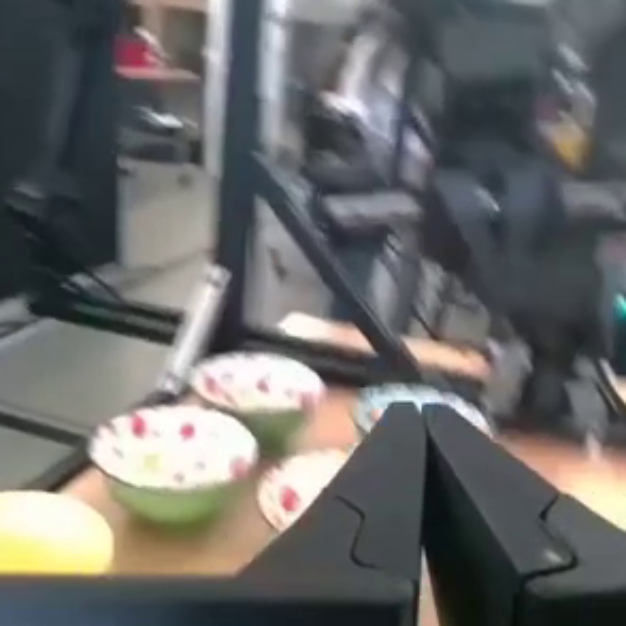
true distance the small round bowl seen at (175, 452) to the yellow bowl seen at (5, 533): 16 centimeters
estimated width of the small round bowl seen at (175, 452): 11 centimeters
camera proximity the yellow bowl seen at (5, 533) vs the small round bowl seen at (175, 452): the yellow bowl
